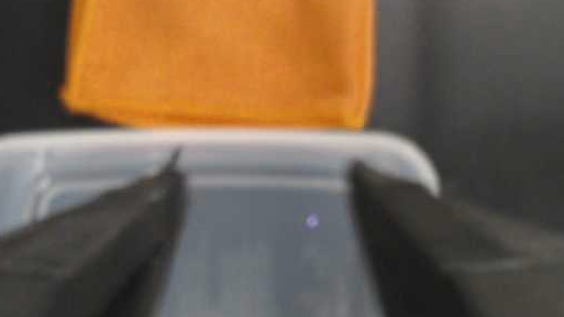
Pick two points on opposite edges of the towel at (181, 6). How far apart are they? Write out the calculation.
True size ≈ 16.0 cm
Edges: (70, 5), (374, 8)
Apparent size = √((374 - 70)² + (8 - 5)²) = 304 px
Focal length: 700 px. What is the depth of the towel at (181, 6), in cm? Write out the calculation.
Distance from the camera = focal length × true size / apparent size = 700 × 16.0 / 304 = 36.8 cm
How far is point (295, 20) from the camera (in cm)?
36.2
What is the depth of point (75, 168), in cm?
35.2
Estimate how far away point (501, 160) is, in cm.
36.2
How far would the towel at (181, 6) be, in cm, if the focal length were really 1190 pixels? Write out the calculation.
Distance from the camera = focal length × true size / apparent size = 1190 × 16.0 / 304 = 62.6 cm
